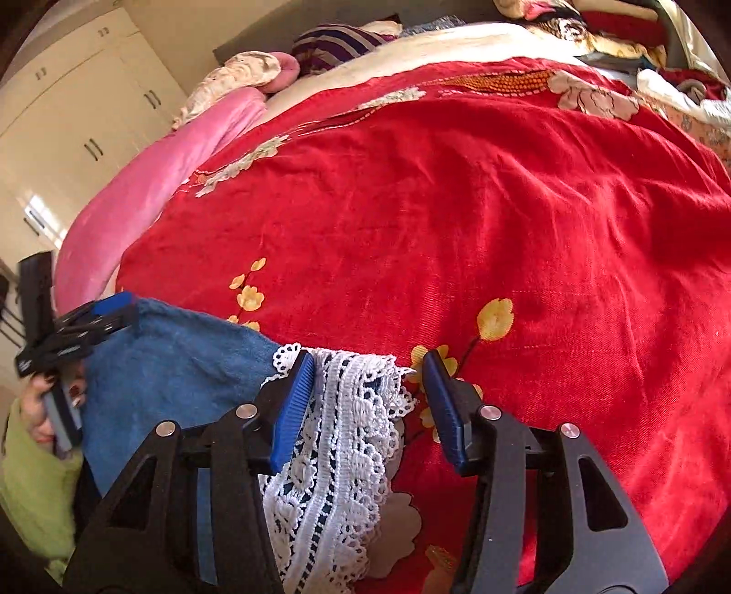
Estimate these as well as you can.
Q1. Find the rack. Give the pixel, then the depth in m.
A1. I can't tell, because I don't see any rack.

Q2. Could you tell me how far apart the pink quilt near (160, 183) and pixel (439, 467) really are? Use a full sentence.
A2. The direct distance between the pink quilt near (160, 183) and pixel (439, 467) works out to 0.914 m.

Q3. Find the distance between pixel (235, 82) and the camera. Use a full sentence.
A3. The range from the camera to pixel (235, 82) is 0.877 m.

